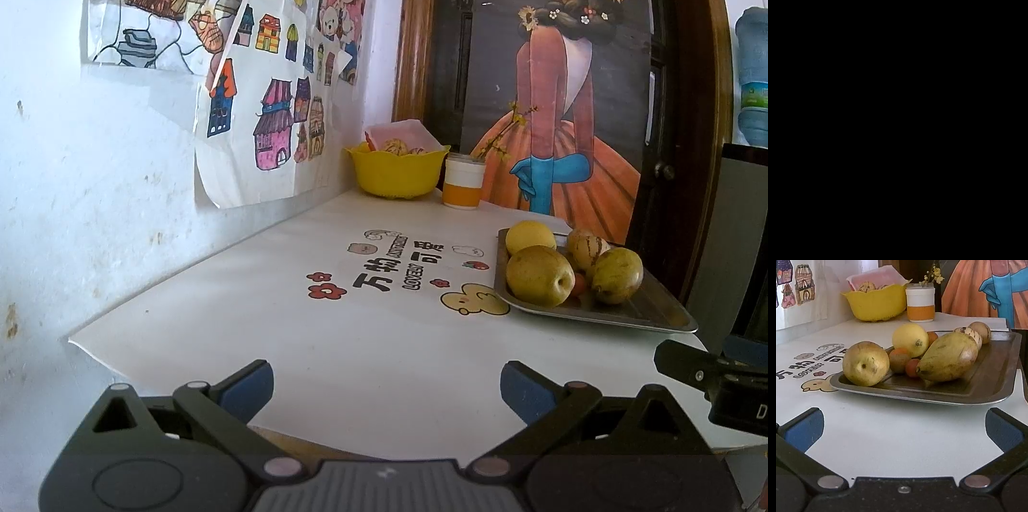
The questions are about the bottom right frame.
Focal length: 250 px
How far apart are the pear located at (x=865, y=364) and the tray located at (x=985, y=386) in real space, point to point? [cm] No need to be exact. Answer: 13 cm
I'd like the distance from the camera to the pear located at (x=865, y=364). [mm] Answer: 263 mm
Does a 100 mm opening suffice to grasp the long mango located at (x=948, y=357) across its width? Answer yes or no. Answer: Yes
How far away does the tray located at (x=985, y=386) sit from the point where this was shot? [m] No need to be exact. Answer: 0.26 m
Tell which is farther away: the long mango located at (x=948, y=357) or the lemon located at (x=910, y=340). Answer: The lemon
